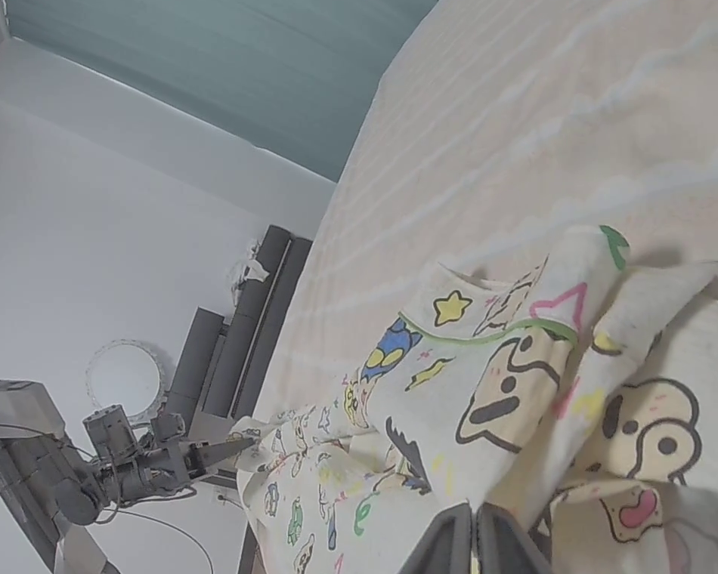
Point (218, 106) appears at a camera distance of 231.6 centimeters.
The Euclidean distance from point (218, 106) to point (658, 107) measures 261.0 centimeters.
In camera coordinates, point (389, 498) has a depth of 15.9 centimeters.
From the camera's viewpoint, the closer of point (453, 551) and point (658, 107) is point (453, 551).
The distance between the lens and point (711, 463) is 5.7 centimeters.
